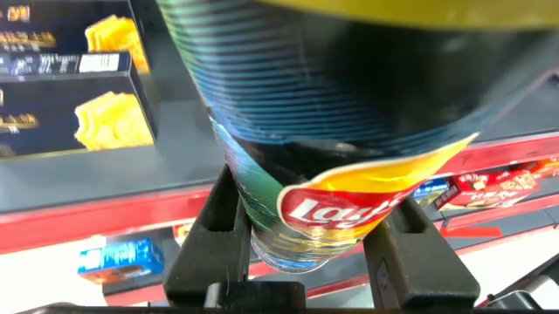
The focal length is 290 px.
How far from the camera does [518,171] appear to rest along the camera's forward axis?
0.771 metres

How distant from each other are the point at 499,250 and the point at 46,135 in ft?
5.405

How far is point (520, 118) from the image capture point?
48.0 cm

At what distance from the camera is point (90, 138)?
297 mm

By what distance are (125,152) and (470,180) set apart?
0.788 metres

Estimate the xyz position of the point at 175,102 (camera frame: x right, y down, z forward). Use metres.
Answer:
(-0.135, -0.077, 0.372)

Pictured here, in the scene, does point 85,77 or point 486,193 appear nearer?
point 85,77

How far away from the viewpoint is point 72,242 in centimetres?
29.8

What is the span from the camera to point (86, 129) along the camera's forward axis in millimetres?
287

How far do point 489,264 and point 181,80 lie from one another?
1479 mm

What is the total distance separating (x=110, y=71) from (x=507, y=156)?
521mm

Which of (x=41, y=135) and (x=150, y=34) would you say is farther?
(x=150, y=34)

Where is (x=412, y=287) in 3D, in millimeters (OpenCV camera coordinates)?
(30, 28, 65)

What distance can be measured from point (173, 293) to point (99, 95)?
256 millimetres

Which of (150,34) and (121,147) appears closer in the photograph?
(121,147)

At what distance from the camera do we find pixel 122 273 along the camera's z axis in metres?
0.571

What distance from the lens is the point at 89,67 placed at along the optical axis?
0.245 meters

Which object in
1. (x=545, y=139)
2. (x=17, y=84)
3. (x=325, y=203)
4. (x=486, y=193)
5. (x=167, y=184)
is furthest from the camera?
(x=486, y=193)

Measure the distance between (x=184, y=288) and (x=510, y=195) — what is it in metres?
0.959

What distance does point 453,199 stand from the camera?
752mm

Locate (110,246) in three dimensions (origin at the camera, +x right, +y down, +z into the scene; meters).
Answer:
(-0.331, 0.165, 0.557)

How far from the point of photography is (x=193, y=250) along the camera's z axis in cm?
7.4

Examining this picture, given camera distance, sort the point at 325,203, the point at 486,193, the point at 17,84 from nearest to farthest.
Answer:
the point at 325,203 → the point at 17,84 → the point at 486,193
